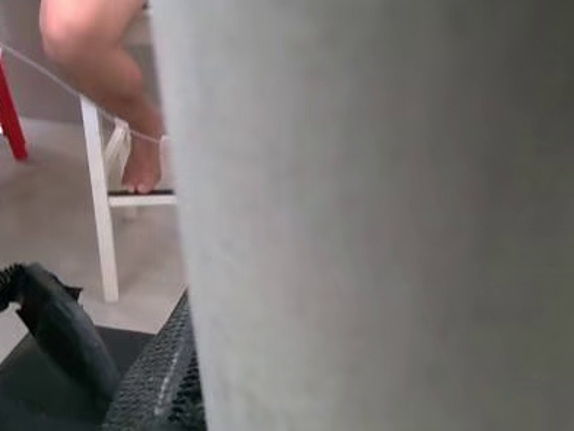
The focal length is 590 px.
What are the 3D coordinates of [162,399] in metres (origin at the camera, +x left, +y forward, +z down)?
(0.014, 0.067, 0.020)

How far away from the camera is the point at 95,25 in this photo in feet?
3.189

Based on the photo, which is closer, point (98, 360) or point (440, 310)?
point (440, 310)

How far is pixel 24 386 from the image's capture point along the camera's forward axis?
0.236 metres

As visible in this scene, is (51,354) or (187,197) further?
(51,354)

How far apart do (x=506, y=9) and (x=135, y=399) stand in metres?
0.055

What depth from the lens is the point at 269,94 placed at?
46 mm

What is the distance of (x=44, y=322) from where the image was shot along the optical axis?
25.7 centimetres

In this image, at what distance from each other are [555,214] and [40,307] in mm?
252

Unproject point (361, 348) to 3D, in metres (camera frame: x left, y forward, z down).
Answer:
(-0.007, 0.053, 0.012)

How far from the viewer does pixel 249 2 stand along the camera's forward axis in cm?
4.4

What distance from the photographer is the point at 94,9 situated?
96.6 centimetres

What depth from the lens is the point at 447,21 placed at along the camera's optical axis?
1.55 inches

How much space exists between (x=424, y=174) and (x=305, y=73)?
0.039ft

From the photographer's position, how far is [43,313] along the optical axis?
0.258 m

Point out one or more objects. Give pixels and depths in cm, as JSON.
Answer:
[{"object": "leg", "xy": [460, 190], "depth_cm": 4.4}]

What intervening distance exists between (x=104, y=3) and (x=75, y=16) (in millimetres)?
53

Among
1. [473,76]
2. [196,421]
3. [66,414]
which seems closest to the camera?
[473,76]
